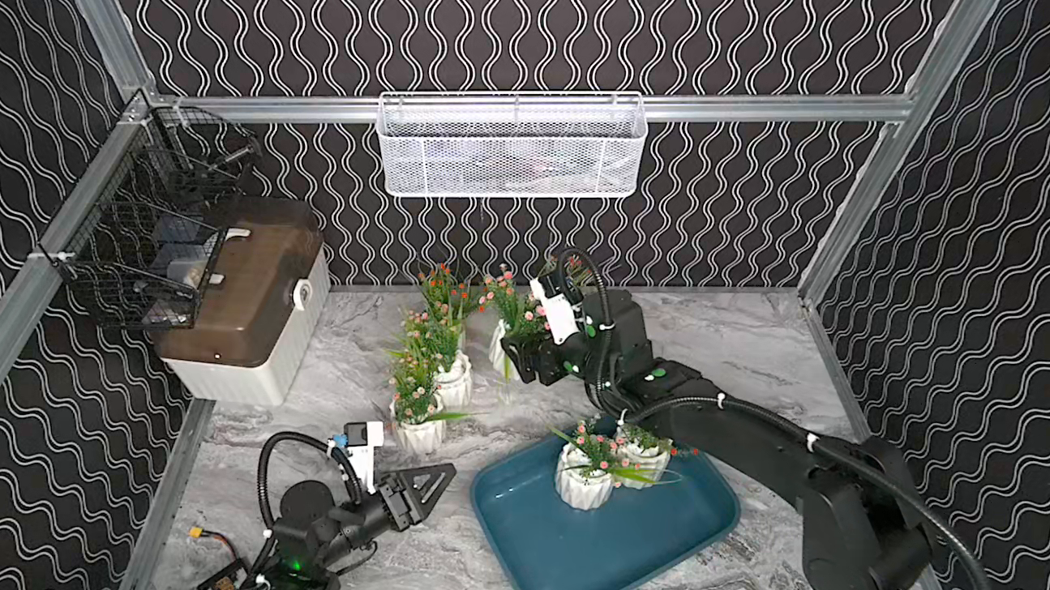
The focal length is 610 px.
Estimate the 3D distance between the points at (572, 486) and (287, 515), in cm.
41.4
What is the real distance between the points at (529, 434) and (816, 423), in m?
0.490
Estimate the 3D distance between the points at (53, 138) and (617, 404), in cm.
76.9
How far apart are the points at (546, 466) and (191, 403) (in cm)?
66.1
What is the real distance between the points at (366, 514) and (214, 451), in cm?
40.4
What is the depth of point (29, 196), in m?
0.720
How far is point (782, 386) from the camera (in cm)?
108.4
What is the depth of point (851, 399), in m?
1.123
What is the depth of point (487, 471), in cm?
90.1
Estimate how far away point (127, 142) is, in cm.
86.6
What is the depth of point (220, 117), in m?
0.938
